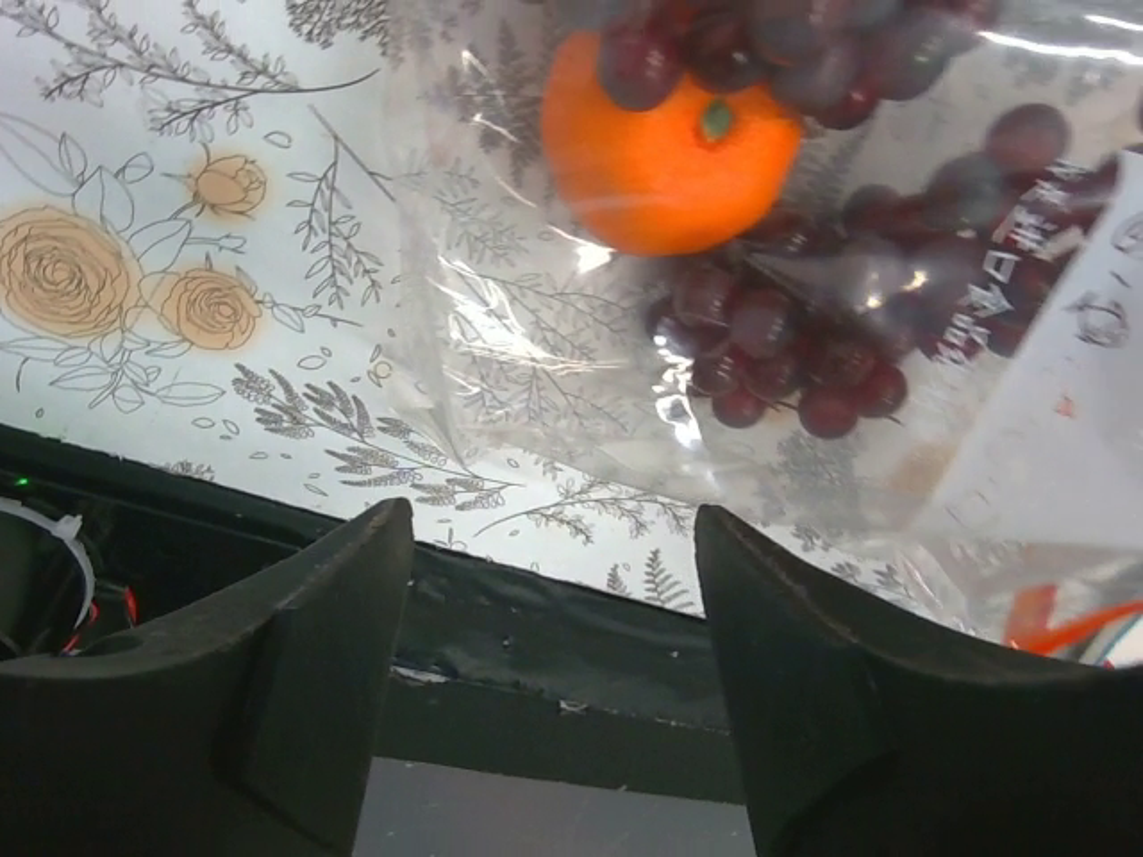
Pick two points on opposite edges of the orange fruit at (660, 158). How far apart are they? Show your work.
Actual span ≈ 6.9 cm
Endpoints: (542, 120), (776, 196)
Span in the image = √((776 - 542)² + (196 - 120)²) = 246 px
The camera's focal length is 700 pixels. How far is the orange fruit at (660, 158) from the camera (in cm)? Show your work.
Distance = focal length × actual span / span in the image = 700 × 6.9 / 246 = 19.6 cm
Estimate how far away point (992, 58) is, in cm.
24.9
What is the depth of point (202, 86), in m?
0.194
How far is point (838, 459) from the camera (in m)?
0.320
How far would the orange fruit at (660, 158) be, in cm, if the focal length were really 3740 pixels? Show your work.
Distance = focal length × actual span / span in the image = 3740 × 6.9 / 246 = 104.9 cm
